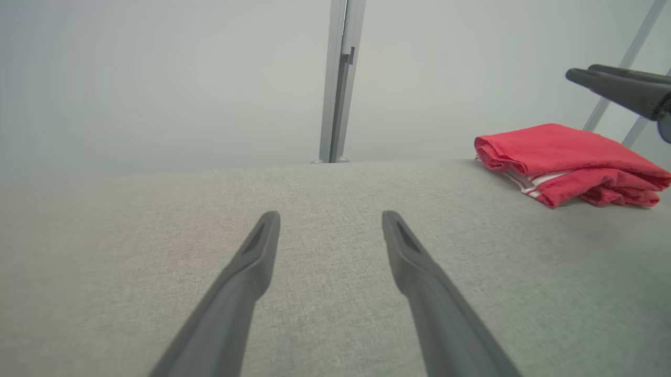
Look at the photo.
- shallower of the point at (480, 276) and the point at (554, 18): the point at (480, 276)
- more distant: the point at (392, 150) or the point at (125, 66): the point at (392, 150)
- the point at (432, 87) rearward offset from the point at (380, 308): 19.2 inches
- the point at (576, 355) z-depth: 5.9 inches
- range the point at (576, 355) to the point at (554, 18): 34.9 inches
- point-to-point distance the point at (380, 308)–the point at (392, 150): 23.7 inches
